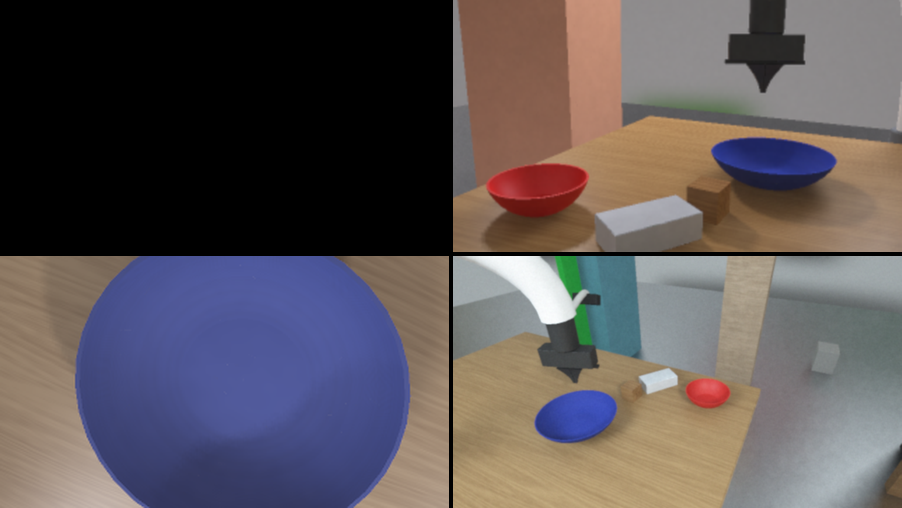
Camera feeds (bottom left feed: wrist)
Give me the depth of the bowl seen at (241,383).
29.2 cm
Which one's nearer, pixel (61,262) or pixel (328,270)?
pixel (328,270)
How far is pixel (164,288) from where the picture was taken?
26.4 cm
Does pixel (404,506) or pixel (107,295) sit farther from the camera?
pixel (404,506)
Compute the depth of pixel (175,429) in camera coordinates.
30.6 cm
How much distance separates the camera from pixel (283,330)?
27.7 cm
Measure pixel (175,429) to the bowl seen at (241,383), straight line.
5.5 cm
